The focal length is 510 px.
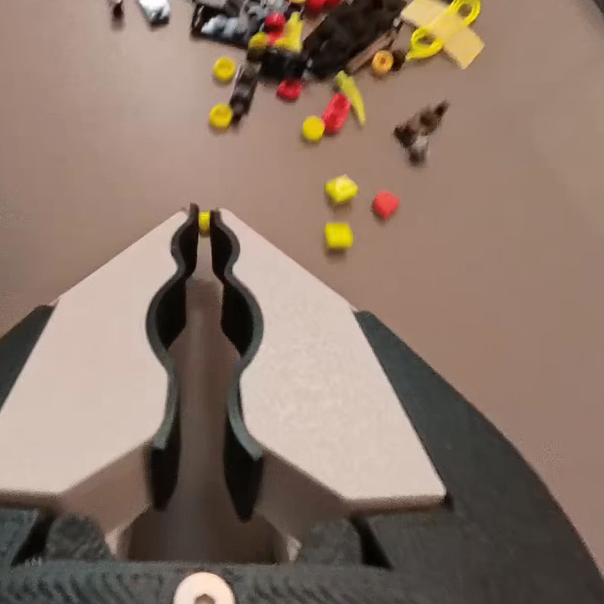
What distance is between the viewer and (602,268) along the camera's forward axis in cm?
20.9

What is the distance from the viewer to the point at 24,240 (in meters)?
0.149

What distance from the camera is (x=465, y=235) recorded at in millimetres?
196

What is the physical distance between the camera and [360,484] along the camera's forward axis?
70 millimetres

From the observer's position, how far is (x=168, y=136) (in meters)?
0.170

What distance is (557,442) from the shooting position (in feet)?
0.625

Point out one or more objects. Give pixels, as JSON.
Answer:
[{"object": "small yellow round stud", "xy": [203, 223]}]

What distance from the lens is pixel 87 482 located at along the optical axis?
63 mm

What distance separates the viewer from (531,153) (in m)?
0.211
